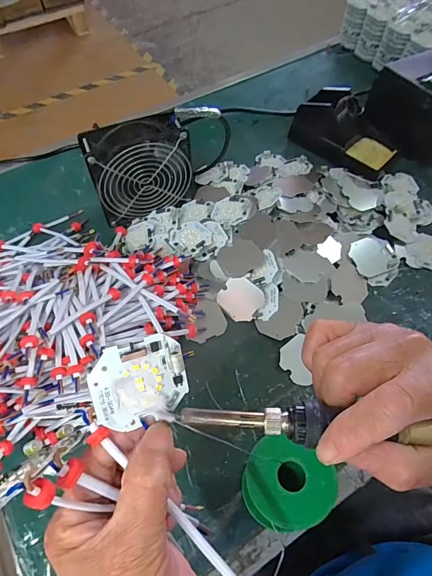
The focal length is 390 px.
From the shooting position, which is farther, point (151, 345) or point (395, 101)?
point (395, 101)

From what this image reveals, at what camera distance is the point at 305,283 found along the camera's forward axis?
438 mm

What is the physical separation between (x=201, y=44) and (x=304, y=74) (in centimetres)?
166.1

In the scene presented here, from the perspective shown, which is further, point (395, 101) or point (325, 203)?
point (395, 101)

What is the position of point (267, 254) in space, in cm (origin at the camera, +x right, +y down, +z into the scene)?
(5.9, -3.8, 44.6)

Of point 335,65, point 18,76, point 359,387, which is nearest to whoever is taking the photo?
point 359,387

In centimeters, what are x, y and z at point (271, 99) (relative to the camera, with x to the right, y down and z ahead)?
(9.4, -31.4, 64.5)

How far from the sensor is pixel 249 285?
425 millimetres

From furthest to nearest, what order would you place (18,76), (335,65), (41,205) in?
1. (18,76)
2. (335,65)
3. (41,205)

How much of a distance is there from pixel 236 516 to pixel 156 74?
2.046 m

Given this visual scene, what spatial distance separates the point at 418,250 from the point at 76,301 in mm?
409

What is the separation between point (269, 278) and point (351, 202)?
16.1 cm

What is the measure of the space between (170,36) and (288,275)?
2161 millimetres

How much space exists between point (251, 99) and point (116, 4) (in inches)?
89.29

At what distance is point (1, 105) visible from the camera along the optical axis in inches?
70.86

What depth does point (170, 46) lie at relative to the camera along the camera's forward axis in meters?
2.059

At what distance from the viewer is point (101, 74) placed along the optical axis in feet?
6.298

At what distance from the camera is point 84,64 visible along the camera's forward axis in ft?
6.423

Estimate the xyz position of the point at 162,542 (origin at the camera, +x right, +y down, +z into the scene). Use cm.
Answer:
(-2.4, 11.5, 17.4)

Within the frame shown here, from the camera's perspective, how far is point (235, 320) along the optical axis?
437 mm

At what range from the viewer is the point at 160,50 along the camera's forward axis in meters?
2.036

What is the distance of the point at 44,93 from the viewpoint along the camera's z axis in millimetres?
1850

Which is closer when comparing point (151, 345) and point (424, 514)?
point (151, 345)
